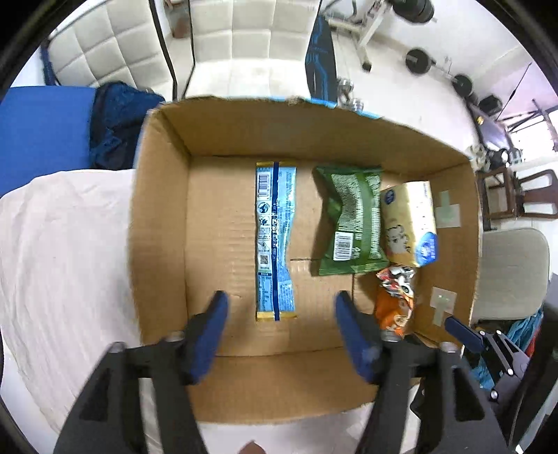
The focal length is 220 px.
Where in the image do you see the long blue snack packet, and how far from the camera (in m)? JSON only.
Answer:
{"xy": [276, 241], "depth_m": 0.229}

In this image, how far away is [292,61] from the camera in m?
0.590

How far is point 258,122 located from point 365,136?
0.100 meters

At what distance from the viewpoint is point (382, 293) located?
0.813ft

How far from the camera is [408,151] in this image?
0.194 m

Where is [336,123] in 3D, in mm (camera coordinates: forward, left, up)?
(162, -46, 94)

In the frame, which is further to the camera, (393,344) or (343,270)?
(343,270)

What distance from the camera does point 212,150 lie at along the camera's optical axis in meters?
0.214

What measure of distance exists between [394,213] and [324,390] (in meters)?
0.200

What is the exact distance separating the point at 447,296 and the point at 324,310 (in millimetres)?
171

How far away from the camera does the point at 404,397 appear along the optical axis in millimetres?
45

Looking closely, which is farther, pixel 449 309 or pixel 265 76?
pixel 265 76

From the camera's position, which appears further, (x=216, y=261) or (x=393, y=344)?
(x=216, y=261)

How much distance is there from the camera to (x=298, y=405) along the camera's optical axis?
143 mm

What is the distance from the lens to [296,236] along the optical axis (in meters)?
0.248

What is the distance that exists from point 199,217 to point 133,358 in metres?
0.185

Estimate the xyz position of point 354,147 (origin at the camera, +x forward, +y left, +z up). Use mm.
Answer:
(205, -76, 92)

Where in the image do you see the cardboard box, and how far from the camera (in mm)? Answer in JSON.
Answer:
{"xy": [160, 224], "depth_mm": 164}

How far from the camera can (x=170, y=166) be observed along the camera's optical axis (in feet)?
0.575

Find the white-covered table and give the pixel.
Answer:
(62, 251)
